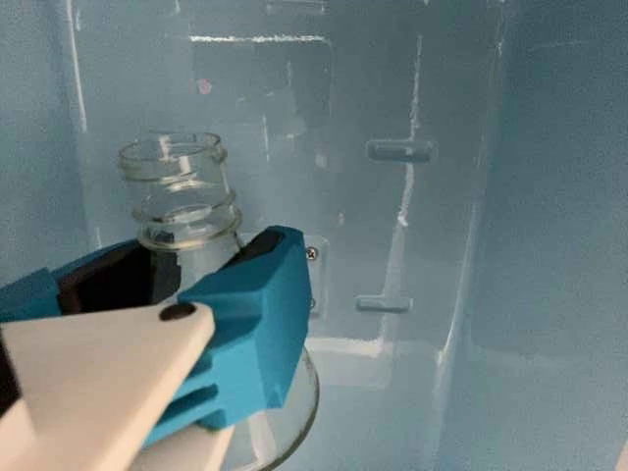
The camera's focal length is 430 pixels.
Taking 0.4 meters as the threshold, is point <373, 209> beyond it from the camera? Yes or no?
no
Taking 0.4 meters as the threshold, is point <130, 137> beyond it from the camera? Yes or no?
no
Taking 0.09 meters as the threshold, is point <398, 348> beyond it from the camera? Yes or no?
yes
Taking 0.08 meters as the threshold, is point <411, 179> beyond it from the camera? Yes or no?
yes
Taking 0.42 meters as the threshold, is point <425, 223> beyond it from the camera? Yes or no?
no
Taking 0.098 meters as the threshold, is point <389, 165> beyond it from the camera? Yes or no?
yes
